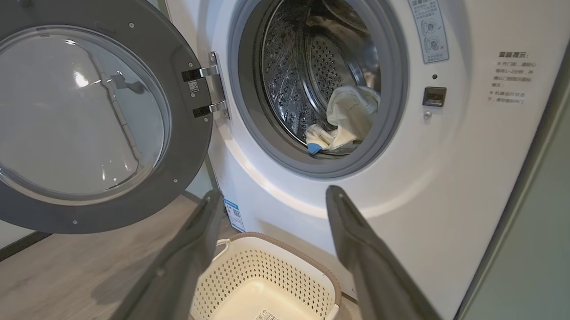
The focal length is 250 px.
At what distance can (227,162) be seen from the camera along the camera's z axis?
1.968 ft

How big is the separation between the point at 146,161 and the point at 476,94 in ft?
1.720

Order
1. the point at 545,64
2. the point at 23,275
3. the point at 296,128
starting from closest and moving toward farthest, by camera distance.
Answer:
1. the point at 545,64
2. the point at 296,128
3. the point at 23,275

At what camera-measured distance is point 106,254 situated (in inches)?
30.25

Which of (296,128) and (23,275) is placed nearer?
(296,128)

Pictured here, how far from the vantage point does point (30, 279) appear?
696 mm

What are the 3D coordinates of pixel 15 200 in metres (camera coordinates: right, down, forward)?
(-0.439, 0.065, 0.364)

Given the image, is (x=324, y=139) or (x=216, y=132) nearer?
(x=324, y=139)

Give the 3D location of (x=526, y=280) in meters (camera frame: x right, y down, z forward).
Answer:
(0.287, 0.143, 0.287)

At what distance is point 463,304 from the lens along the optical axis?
0.361 metres

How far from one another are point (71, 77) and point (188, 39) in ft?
0.683

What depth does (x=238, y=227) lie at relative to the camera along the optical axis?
0.760 meters

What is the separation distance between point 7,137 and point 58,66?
0.132 m

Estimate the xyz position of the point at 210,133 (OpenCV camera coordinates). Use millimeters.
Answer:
(-161, -55, 526)

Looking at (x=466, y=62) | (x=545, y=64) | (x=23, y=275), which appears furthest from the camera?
(x=23, y=275)

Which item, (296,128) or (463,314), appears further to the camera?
(296,128)

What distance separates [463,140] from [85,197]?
0.591 meters

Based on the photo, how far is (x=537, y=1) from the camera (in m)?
0.187

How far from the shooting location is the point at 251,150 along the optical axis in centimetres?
54.1

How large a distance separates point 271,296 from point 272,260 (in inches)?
3.53

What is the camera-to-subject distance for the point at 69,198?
41.9 cm

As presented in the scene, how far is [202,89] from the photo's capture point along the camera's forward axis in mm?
479

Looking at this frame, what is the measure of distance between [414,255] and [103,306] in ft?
2.446
